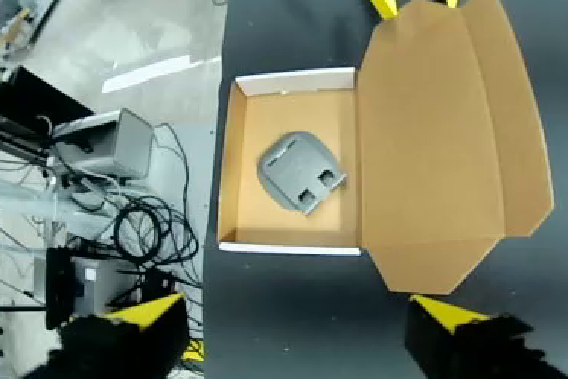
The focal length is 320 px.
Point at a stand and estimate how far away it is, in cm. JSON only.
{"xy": [302, 171], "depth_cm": 34.2}
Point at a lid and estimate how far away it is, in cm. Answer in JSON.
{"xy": [437, 145], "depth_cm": 23.4}
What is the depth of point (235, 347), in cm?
32.8
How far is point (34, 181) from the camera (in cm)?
140.4
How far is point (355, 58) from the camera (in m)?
0.39
